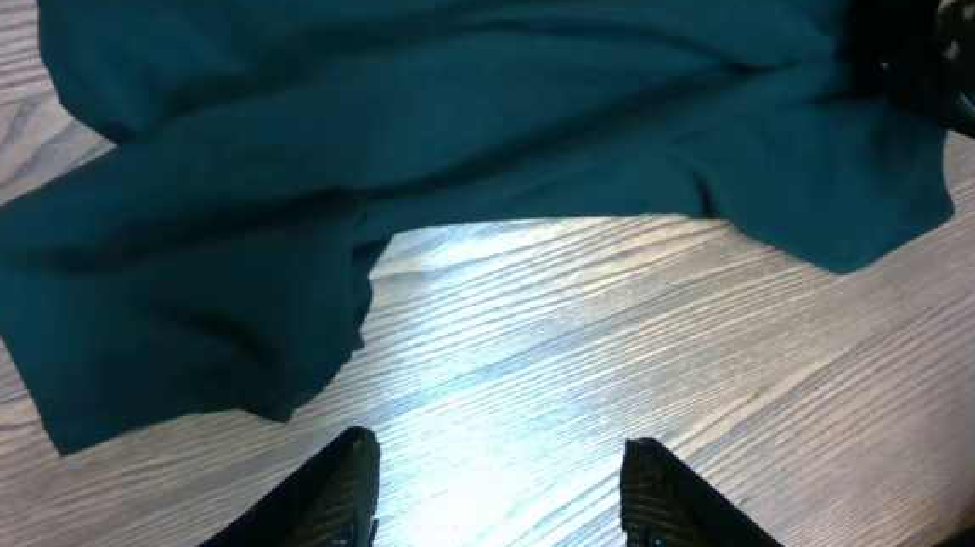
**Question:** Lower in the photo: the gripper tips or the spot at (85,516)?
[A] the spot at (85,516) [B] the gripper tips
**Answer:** A

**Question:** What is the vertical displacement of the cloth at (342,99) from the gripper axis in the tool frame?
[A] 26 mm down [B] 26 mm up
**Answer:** B

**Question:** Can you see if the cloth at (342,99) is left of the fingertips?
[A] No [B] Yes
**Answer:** B

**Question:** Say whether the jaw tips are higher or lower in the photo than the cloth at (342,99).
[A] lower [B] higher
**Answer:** A

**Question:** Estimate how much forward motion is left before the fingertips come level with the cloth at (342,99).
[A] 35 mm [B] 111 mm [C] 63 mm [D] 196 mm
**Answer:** D

